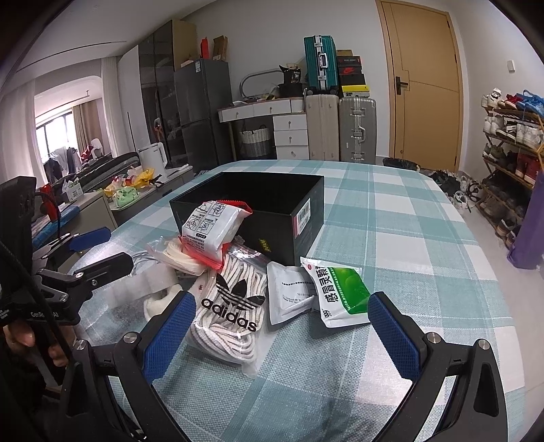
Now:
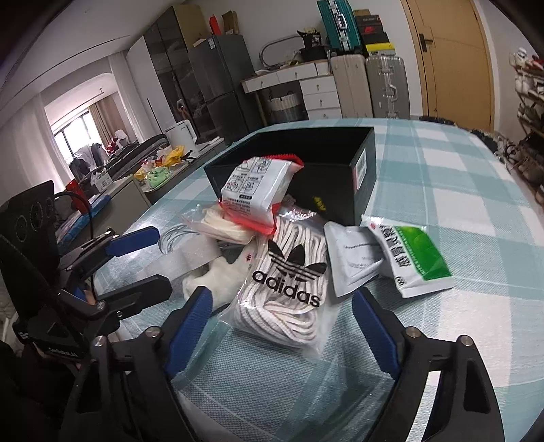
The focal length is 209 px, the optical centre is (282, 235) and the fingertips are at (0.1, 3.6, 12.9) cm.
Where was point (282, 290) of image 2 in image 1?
[224, 316]
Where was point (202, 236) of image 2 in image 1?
[163, 265]
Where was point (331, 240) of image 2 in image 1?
[271, 277]
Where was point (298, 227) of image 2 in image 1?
[243, 265]
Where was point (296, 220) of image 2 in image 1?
[243, 259]
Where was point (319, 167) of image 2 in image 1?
[265, 215]
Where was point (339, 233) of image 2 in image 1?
[280, 271]
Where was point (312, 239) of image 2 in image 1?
[255, 275]
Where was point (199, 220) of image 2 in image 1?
[161, 250]
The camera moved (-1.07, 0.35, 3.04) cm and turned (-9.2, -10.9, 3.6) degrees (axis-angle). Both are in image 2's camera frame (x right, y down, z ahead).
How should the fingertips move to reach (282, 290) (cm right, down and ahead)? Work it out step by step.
Match in image 1: (224, 316)
Lens distortion: too large to triangulate
Depth ≈ 12.4 cm
Right of the camera = (x − centre x) × depth / focal length = (282 − 282) × 12.4 / 209 = 0.0 cm
Down from the camera = (y − centre y) × depth / focal length = (290 − 235) × 12.4 / 209 = 3.3 cm
From the fingertips = (right, down, depth) − fingertips = (0.0, 3.3, 12.4) − (0.1, 3.6, 12.9) = (-0.1, -0.3, -0.5) cm
Between the fingers? yes
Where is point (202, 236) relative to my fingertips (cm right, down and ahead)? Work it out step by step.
Match in image 1: (163, 265)
Lens distortion: too large to triangulate
Depth ≈ 15.6 cm
Right of the camera ≈ -6.2 cm
Down from the camera ≈ 0.1 cm
From the fingertips = (right, down, depth) − fingertips = (-6.2, 0.1, 15.6) − (0.1, 3.6, 12.9) = (-6.3, -3.5, 2.7) cm
Between the fingers? no
